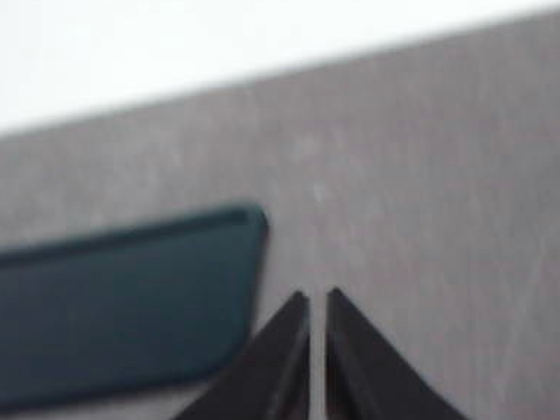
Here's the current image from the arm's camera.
Question: When you look at this photo, can you tell me which of the two, pixel (327, 102) or pixel (336, 246), is positioned farther away from the camera that took it?
Answer: Pixel (327, 102).

Question: Depth to pixel (322, 123), please. [inches]
Answer: 23.6 inches.

Question: Depth difference? pixel (295, 92) vs. pixel (239, 378). [inches]
Answer: 23.0 inches.

Question: Pixel (342, 322) or pixel (439, 307), farther from camera?
Answer: Pixel (439, 307).

